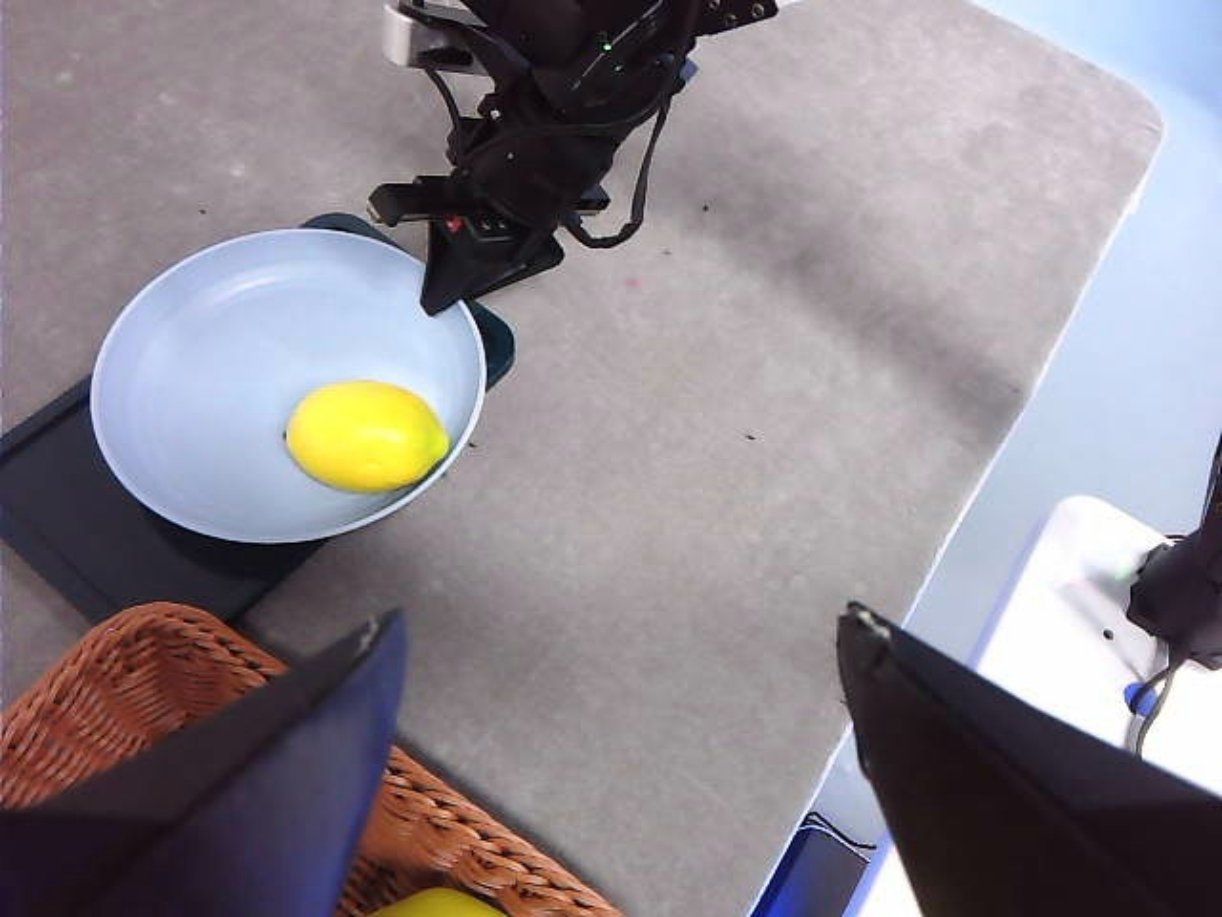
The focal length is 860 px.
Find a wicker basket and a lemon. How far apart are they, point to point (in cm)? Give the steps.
Wicker basket: pixel (159, 667), depth: about 38.2 cm
Lemon: pixel (367, 438), depth: about 43.3 cm
Offset across the image: about 12.6 cm
Depth offset = 43.3 - 38.2 = 5.1 cm
Total distance = sqrt(offset across the image^2 + depth offset^2) = sqrt(12.6^2 + 5.1^2) = 13.6 cm
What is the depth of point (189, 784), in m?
0.066
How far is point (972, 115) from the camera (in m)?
0.710
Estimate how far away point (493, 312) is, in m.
0.553
